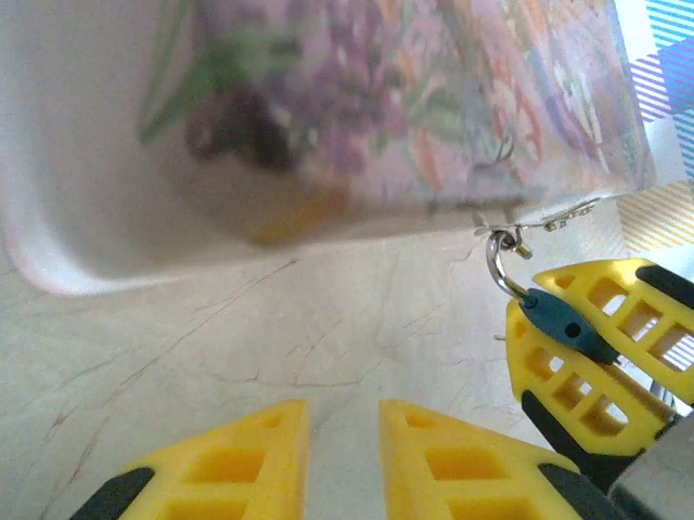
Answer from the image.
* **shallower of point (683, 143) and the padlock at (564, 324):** The padlock at (564, 324).
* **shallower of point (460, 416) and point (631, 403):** Point (631, 403).
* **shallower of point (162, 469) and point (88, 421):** Point (162, 469).
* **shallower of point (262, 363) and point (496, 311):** Point (262, 363).
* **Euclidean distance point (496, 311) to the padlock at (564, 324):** 12.1 cm.
